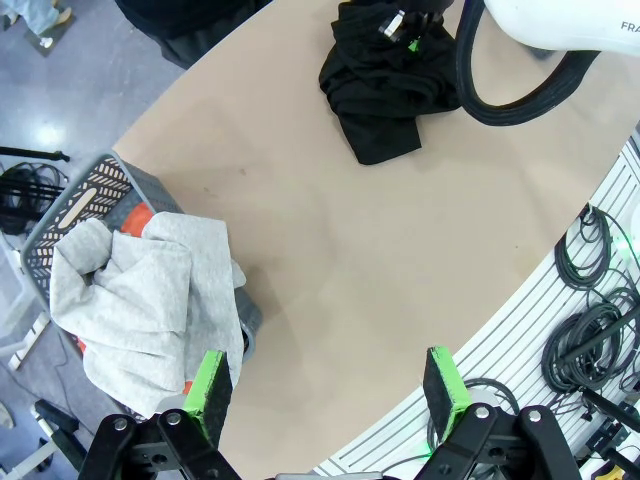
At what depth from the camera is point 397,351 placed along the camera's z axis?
19.68 inches

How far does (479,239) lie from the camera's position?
49.4 cm

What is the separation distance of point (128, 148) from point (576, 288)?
2.921 feet

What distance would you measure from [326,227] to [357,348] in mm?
178

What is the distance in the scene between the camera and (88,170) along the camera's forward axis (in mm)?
380

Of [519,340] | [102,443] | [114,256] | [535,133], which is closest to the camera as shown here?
[102,443]

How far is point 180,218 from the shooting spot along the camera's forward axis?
0.38 m

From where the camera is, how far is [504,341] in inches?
25.23

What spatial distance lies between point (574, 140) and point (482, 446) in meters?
0.61

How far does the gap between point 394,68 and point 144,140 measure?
38.4 centimetres

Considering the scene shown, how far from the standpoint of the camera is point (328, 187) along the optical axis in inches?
19.58

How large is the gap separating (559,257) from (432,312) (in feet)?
1.18

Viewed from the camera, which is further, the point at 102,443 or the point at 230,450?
the point at 230,450

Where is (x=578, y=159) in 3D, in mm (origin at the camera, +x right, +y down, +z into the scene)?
(440, -139, 488)

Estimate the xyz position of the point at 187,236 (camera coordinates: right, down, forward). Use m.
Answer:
(-0.141, -0.006, 0.374)

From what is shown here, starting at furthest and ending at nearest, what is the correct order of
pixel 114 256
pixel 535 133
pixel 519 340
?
pixel 519 340, pixel 535 133, pixel 114 256

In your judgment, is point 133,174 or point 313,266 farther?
point 313,266

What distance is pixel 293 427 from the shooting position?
50.6 cm

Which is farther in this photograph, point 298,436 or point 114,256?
point 298,436

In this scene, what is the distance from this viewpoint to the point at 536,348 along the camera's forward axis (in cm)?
64.1

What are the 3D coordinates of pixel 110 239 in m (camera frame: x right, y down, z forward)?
(-0.248, -0.003, 0.383)

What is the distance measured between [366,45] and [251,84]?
0.589ft

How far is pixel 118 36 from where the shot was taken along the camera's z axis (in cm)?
137.4
